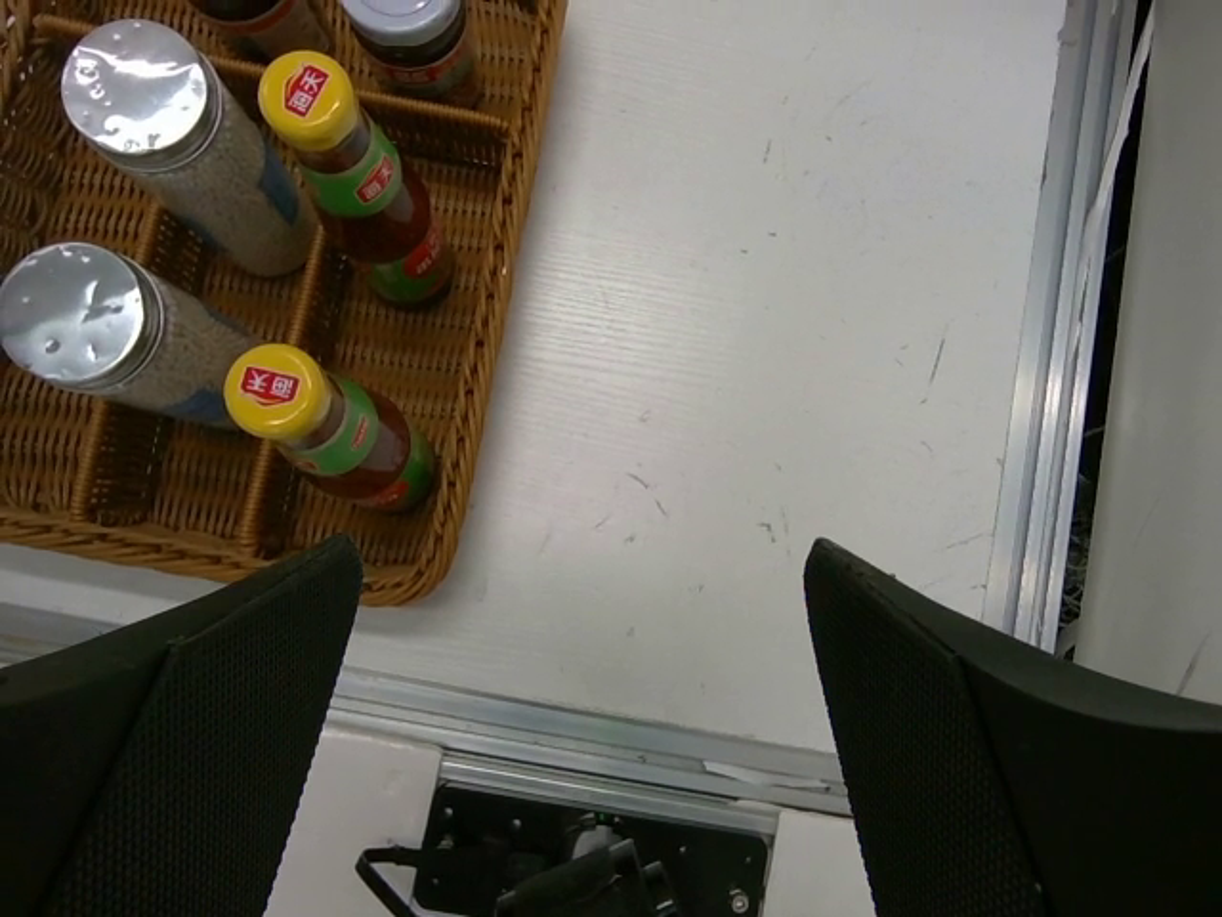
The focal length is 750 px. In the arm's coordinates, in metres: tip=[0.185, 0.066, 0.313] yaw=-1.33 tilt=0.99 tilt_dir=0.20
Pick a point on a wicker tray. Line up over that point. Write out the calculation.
Wicker tray: at (104, 482)
Where the gripper would land: (568, 545)
Offset right in the image ≈ -0.248 m
Offset up in the image ≈ 0.032 m
Image right, in the arm's axes = (cos(yaw), sin(yaw)) = (cos(-1.33), sin(-1.33)) = (0.238, -0.971)
Image up, in the arm's axes = (-sin(yaw), cos(yaw)) = (0.971, 0.238)
Move = offset right × image right + offset up × image up = -0.248 × (0.238, -0.971) + 0.032 × (0.971, 0.238) = (-0.028, 0.248) m
New position = tip + move = (0.185, 0.066) + (-0.028, 0.248) = (0.157, 0.314) m
Length of the move = √((-0.028)² + 0.248²) = 0.250 m
Already lined up (within 0.02 m)? 0.250 ≥ 0.02, so no
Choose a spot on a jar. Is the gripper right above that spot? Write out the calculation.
Jar: at (146, 100)
Where the gripper would land: (568, 545)
Offset right in the image ≈ -0.175 m
Offset up in the image ≈ 0.180 m
Image right, in the arm's axes = (cos(yaw), sin(yaw)) = (cos(-1.33), sin(-1.33)) = (0.238, -0.971)
Image up, in the arm's axes = (-sin(yaw), cos(yaw)) = (0.971, 0.238)
Move = offset right × image right + offset up × image up = -0.175 × (0.238, -0.971) + 0.180 × (0.971, 0.238) = (0.133, 0.213) m
New position = tip + move = (0.185, 0.066) + (0.133, 0.213) = (0.318, 0.279) m
Length of the move = √(0.133² + 0.213²) = 0.251 m
Lined up (within 0.02 m)? 0.251 ≥ 0.02, so no
